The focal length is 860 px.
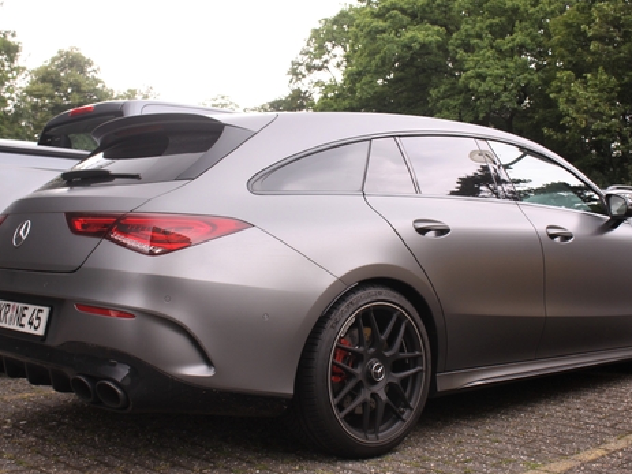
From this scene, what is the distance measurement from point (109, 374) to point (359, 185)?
145 cm

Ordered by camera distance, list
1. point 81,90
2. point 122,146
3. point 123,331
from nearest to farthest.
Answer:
point 123,331, point 122,146, point 81,90

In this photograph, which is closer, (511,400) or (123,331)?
(123,331)

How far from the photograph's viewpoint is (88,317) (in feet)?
11.3

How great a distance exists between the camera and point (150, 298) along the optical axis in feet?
10.9

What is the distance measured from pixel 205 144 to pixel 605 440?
93.1 inches

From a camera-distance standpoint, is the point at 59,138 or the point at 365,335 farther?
the point at 59,138

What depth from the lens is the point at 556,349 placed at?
4872 millimetres

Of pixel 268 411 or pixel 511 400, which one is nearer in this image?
pixel 268 411

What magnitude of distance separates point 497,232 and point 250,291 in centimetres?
160

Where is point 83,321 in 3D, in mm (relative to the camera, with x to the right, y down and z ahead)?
(-919, 335, 3455)

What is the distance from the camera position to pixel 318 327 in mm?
3651

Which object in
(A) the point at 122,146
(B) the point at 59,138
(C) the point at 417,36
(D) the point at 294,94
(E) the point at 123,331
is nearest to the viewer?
(E) the point at 123,331

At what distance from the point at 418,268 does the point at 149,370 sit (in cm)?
134

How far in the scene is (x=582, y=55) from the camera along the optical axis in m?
29.3

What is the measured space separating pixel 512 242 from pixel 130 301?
2.13m

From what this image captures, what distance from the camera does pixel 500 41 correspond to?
32.4 meters

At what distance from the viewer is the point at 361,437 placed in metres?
3.74

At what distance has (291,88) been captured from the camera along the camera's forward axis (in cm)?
5886

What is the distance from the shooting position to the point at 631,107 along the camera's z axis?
92.7 ft

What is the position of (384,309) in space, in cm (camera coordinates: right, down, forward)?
(31, 33, 388)

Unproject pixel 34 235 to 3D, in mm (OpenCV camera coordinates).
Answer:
(-1218, -6, 3781)

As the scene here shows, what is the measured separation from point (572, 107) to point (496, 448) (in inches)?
960
